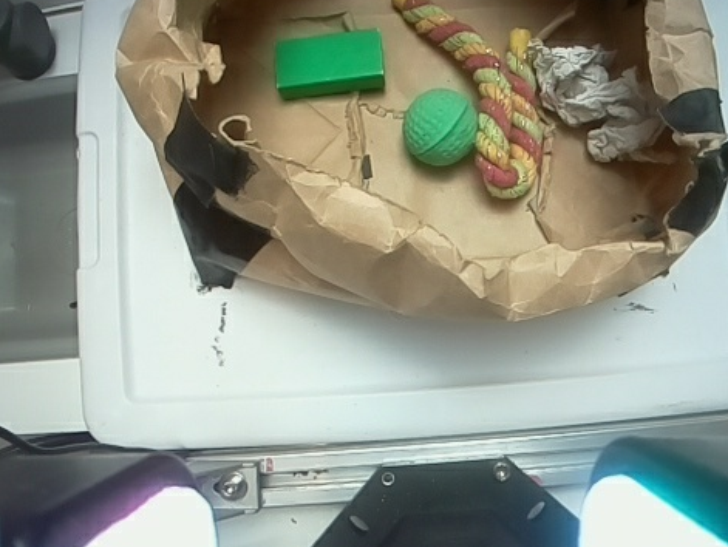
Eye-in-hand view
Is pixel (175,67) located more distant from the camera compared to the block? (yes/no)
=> No.
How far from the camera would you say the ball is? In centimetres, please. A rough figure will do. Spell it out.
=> Twenty-seven centimetres.
